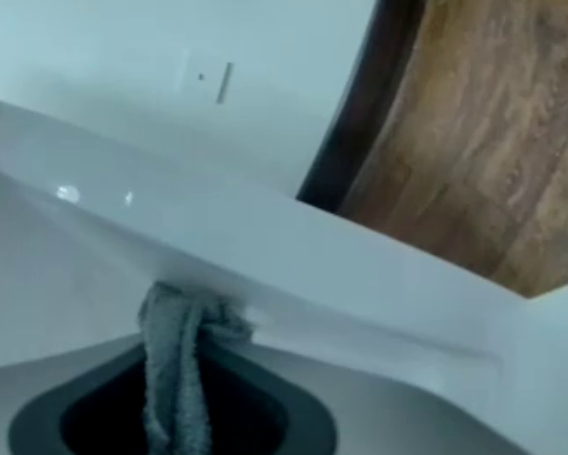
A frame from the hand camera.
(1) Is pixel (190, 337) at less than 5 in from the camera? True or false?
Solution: True.
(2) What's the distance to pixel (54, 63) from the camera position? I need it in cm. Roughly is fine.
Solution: Around 39 cm.
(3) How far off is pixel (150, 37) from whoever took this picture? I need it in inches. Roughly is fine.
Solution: Around 16 in.
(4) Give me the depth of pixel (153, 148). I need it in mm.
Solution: Around 538 mm.
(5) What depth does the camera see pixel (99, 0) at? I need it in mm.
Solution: Around 337 mm.
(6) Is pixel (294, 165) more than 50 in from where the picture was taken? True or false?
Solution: False.
